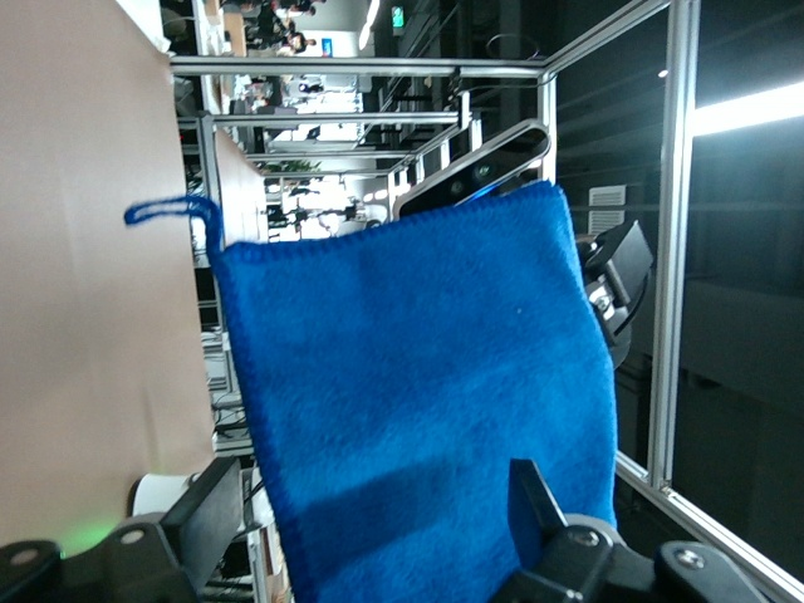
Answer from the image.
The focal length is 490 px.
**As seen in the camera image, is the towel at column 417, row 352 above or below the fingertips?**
above

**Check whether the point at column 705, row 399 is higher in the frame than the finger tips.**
yes

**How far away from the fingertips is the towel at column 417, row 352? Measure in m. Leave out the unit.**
0.049

